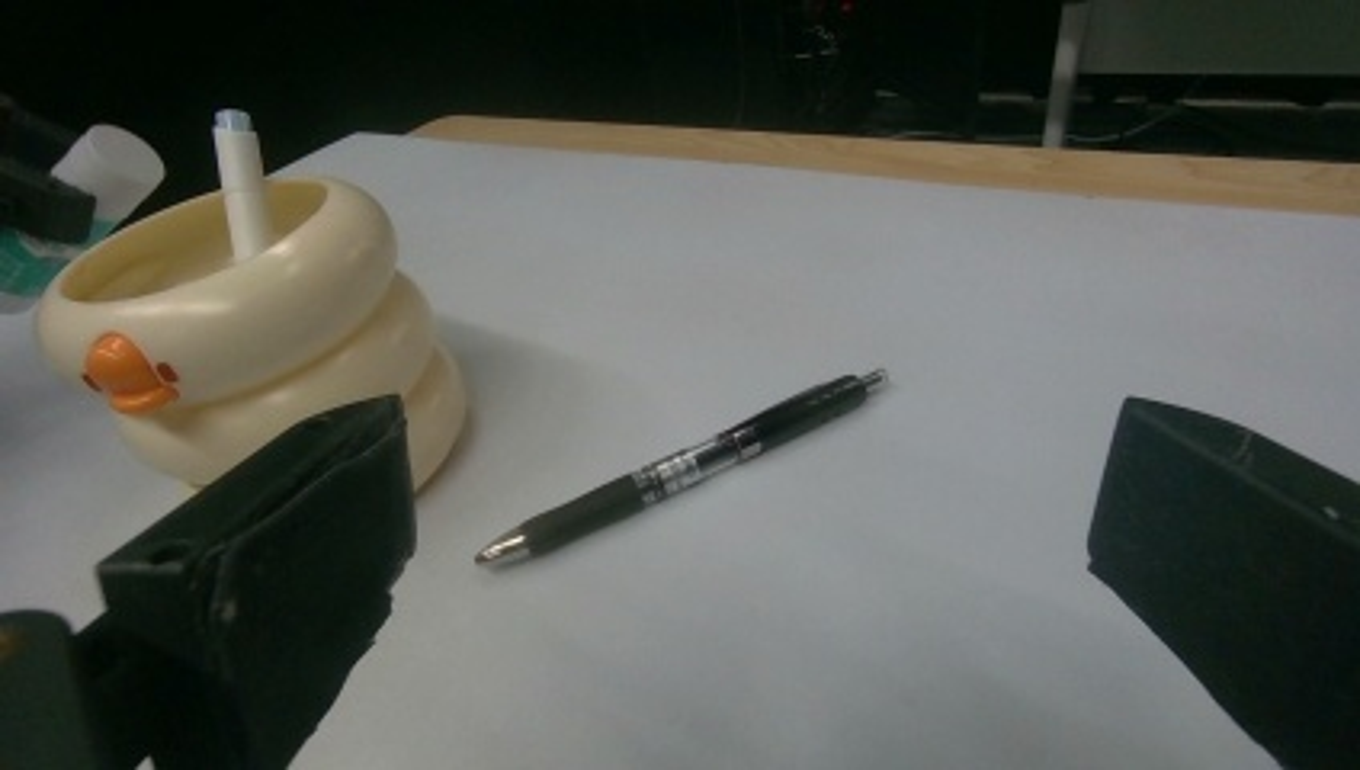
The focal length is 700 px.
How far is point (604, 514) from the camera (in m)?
0.22
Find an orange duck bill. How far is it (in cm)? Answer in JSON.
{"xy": [133, 373], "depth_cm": 17.8}
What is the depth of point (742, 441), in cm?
23.1
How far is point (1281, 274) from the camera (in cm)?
25.9
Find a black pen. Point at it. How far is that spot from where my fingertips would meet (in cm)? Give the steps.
Where the fingertips would meet: pixel (734, 425), depth ≈ 11.2 cm
Black pen: pixel (681, 466), depth ≈ 22.7 cm
Forward = object depth - fingertip depth = 22.7 - 11.2 = 11.5 cm
Right of the fingertips ≈ -0.8 cm
Down from the fingertips ≈ 2.0 cm
Total distance = √(forward² + right² + down²) = √(11.5² + (-0.8)² + 2.0²) = 11.7 cm
